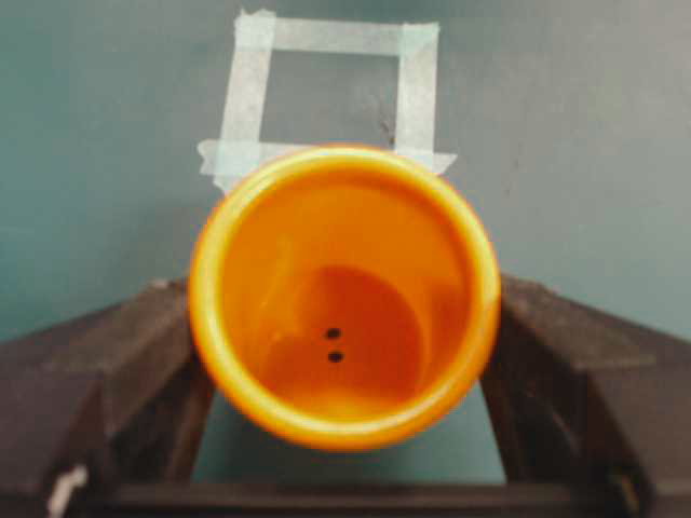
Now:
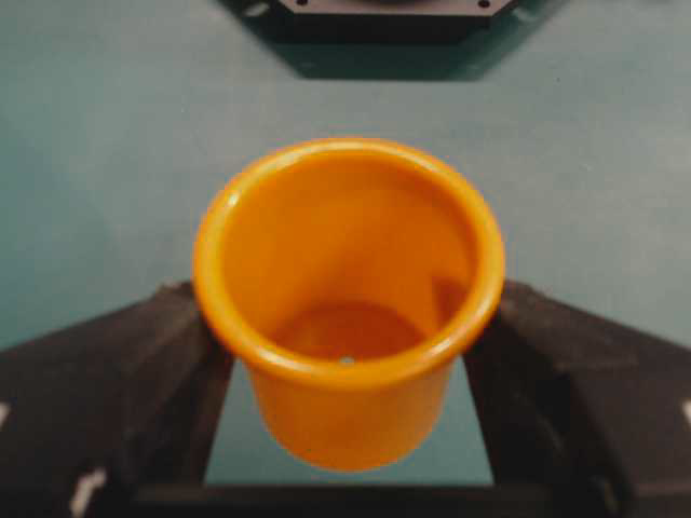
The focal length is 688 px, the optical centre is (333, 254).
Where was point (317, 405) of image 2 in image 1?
out of view
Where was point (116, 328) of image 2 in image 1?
on the gripper
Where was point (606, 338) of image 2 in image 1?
on the gripper
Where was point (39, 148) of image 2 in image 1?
out of view
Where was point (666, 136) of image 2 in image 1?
out of view
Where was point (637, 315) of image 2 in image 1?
out of view
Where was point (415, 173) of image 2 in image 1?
moved
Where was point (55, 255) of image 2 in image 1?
out of view
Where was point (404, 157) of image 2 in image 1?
moved
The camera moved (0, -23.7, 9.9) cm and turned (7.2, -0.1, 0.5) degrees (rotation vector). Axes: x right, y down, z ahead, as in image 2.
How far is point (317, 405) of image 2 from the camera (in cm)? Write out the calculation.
Match in image 1: out of view, so can't triangulate
Depth ≈ 11.5 cm
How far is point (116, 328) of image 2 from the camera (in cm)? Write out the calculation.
Match in image 1: it moves with the camera, so can't triangulate
Depth ≈ 9.9 cm
